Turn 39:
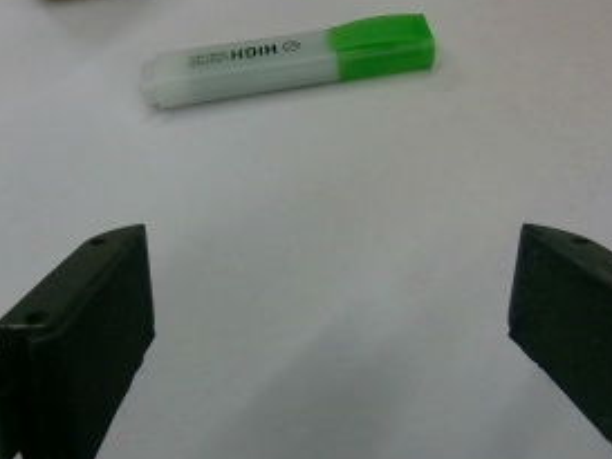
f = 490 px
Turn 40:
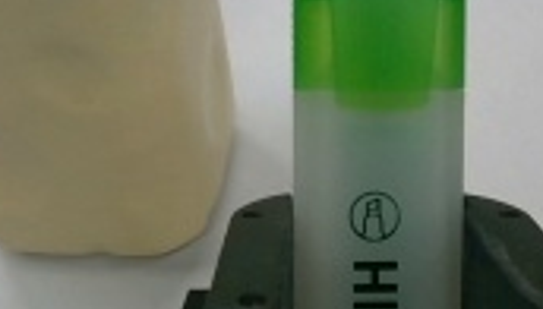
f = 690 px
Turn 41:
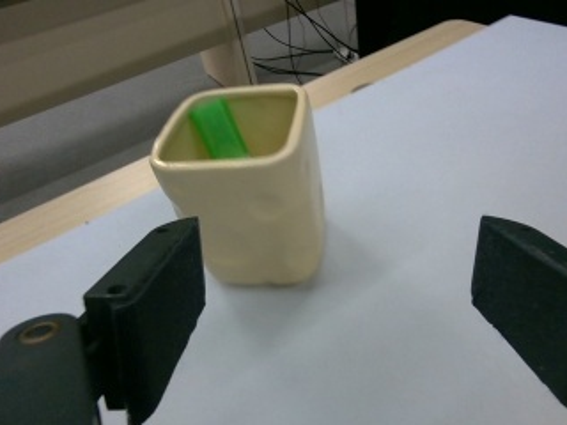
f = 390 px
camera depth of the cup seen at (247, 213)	22 cm.
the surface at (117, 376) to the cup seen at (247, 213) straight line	15 cm.
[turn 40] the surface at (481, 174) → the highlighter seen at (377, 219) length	18 cm.
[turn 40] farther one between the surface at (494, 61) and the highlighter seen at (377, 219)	The surface at (494, 61).
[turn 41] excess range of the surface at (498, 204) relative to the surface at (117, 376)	23 cm.
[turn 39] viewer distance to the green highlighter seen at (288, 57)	21 cm.
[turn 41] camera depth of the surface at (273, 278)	26 cm.
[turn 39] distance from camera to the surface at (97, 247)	9 cm.
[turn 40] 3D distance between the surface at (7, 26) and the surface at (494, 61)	21 cm.
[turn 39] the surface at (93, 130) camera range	21 cm.
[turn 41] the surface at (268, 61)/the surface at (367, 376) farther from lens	The surface at (268, 61).
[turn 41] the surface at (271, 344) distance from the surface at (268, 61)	225 cm.
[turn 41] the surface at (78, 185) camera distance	170 cm.
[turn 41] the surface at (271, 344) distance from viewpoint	25 cm.
